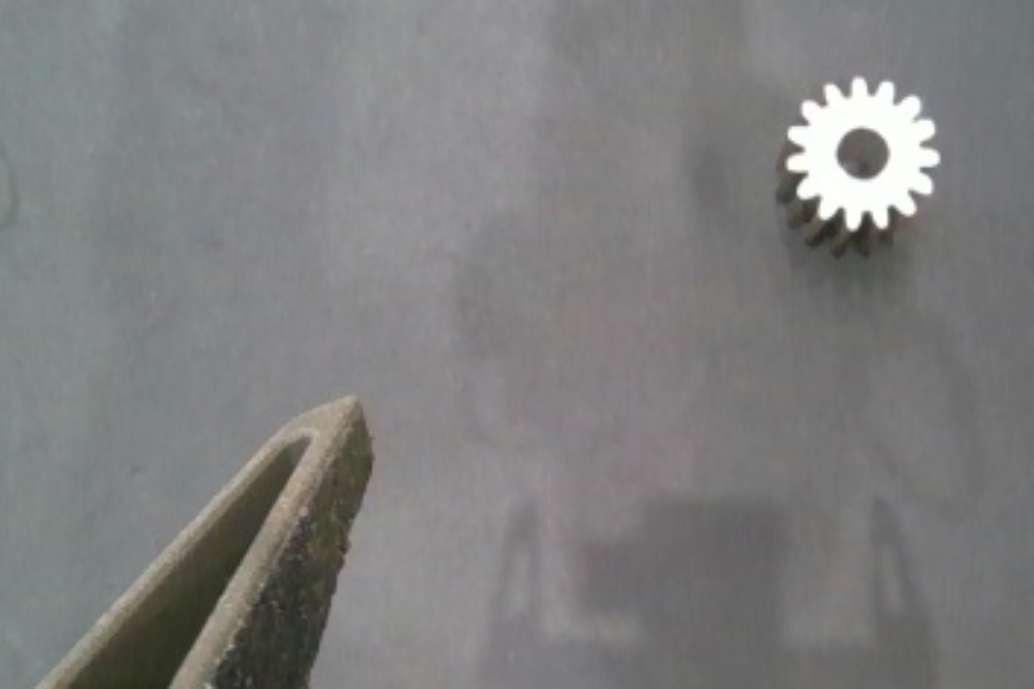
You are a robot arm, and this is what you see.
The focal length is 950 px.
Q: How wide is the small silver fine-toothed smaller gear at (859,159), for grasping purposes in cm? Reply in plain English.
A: I'd put it at 4.1 cm.
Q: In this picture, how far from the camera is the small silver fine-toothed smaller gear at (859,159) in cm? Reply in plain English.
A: Its depth is about 26.9 cm.
